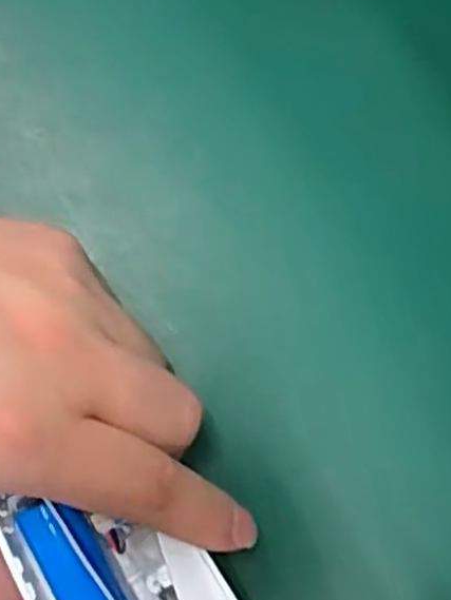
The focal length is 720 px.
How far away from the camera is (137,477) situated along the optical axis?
0.679ft

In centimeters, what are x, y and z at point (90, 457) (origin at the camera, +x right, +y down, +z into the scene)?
(-3.7, 4.1, 20.1)

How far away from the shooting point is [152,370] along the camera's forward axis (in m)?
0.22

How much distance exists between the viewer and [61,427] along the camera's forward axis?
0.20 m

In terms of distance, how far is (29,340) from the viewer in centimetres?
19.8

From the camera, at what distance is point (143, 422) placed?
0.21 metres

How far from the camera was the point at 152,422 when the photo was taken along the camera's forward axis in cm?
21.6

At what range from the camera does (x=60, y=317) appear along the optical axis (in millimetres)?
204

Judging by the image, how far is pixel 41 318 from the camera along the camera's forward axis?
0.20 meters

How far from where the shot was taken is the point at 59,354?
0.658 feet
